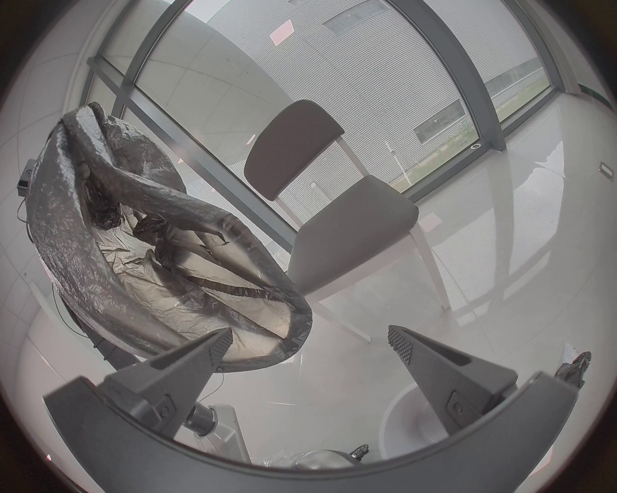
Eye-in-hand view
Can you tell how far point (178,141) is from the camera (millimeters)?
700 millimeters.

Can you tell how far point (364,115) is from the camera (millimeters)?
715 millimeters.

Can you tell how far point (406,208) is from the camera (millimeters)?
285 millimeters.

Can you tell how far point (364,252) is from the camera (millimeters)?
317 millimeters.

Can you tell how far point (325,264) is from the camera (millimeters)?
364 millimeters.

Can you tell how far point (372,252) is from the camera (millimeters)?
313 millimeters.

